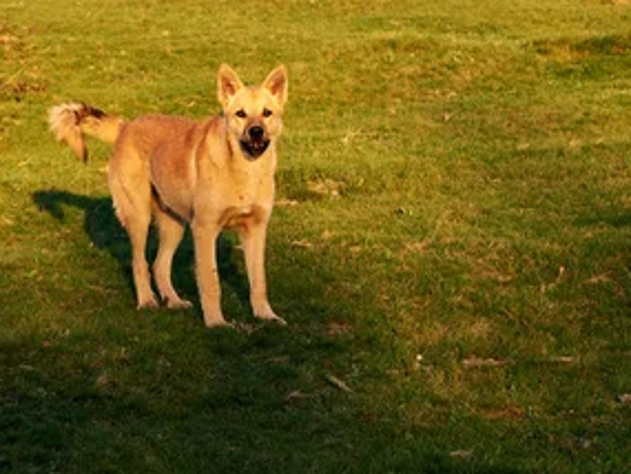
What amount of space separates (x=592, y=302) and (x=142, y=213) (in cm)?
399

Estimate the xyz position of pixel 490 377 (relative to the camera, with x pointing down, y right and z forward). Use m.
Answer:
(1.04, 1.29, 10.69)

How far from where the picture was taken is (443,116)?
21196 millimetres

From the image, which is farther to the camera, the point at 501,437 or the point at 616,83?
the point at 616,83

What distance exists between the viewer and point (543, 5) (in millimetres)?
28781

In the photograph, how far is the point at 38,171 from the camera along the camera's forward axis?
59.7ft

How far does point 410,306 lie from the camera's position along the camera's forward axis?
12.4 m

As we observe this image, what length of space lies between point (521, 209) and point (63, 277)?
5207 millimetres

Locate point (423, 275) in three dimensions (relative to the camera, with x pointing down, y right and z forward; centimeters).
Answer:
(35, 99, 1315)

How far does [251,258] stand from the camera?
11.9 m

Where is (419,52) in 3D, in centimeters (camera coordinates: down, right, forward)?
(-328, 184, 2502)

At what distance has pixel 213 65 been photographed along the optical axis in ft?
80.3

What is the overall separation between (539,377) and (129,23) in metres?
18.5

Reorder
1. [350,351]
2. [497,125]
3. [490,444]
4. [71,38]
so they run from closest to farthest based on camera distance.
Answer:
[490,444] → [350,351] → [497,125] → [71,38]

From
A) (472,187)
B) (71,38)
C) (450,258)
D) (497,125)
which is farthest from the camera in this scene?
(71,38)

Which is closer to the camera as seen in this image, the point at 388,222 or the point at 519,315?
the point at 519,315

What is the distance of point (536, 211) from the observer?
50.8ft

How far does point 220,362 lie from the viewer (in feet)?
36.1

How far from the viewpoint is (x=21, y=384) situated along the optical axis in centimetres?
1046

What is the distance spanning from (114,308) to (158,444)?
3248 millimetres

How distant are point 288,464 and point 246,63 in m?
16.1

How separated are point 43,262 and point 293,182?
4.00 meters

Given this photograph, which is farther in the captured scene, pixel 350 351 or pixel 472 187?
pixel 472 187
